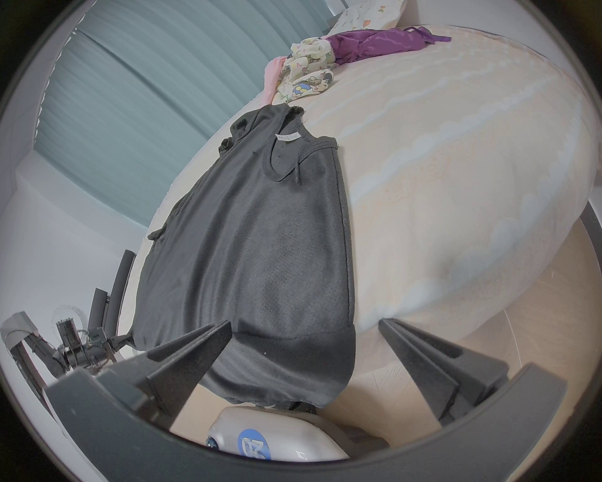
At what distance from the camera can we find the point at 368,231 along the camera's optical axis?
0.088 meters

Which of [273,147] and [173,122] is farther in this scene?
[173,122]

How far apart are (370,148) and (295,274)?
112 mm

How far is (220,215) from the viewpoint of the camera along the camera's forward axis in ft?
0.629

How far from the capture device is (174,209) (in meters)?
0.414

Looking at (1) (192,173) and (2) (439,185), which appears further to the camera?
(1) (192,173)

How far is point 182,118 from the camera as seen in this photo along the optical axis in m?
1.078

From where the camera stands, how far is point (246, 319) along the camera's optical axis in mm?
99

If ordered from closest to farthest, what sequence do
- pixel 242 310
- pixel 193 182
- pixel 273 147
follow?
1. pixel 242 310
2. pixel 273 147
3. pixel 193 182

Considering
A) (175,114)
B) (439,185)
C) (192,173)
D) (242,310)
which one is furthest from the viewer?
(175,114)

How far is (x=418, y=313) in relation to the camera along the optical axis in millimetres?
61

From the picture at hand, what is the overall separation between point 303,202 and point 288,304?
0.072 meters

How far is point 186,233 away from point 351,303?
294mm

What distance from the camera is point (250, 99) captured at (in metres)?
1.142

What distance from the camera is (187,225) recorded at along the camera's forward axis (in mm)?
272

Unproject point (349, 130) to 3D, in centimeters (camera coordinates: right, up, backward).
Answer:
(4.9, 11.1, -14.0)

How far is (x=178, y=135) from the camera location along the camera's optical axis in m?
1.188

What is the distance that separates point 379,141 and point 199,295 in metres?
0.218

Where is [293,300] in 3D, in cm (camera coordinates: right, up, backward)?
(-0.4, -3.4, -9.0)

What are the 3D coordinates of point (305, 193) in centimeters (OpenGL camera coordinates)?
(0.4, 3.6, -12.1)

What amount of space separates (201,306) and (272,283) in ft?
0.308

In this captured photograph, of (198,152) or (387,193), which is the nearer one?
(387,193)

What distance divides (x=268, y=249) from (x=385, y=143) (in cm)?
12.3
